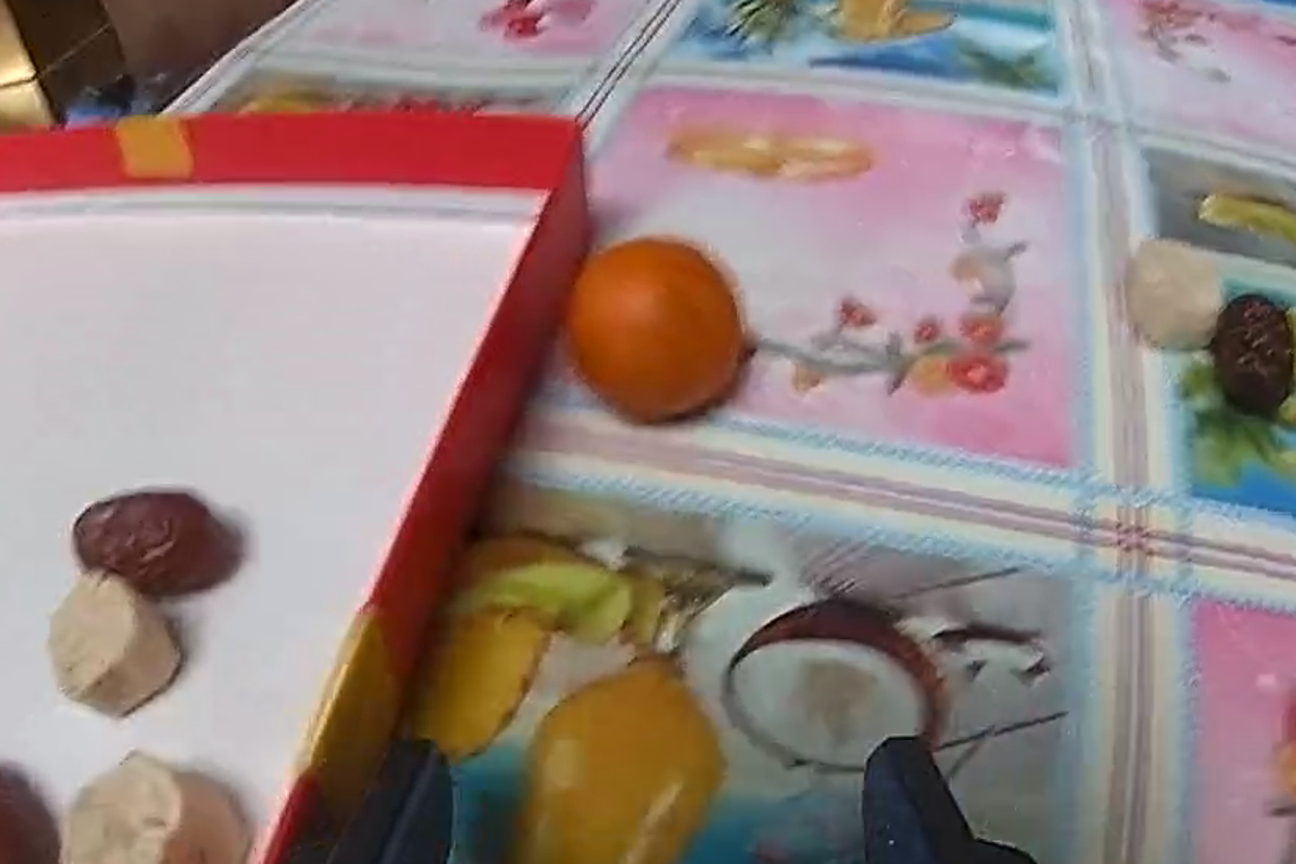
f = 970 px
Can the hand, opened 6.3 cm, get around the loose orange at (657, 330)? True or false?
True
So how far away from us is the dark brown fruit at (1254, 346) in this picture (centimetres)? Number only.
16.2
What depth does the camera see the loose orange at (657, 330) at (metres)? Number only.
0.160
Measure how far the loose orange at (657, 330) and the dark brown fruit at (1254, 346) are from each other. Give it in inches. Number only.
4.6
